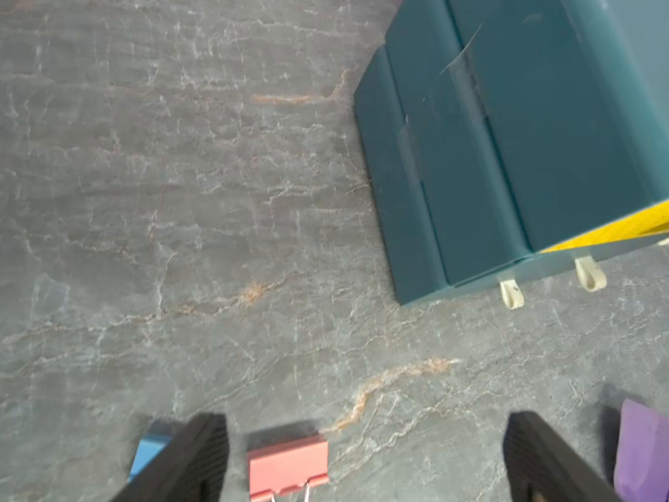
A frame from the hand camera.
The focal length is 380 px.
How far is the pink clip from me, looking through this camera in cm?
=> 24.6 cm.
how long the pink clip is in cm?
=> 5.0 cm.
